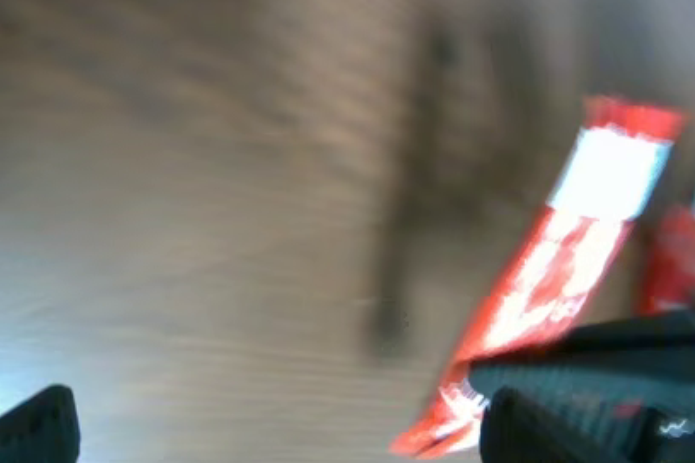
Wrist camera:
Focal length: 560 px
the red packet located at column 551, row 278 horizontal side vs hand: Right
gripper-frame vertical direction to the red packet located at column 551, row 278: Down
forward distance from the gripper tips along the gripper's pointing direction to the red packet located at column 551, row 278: 9.1 cm
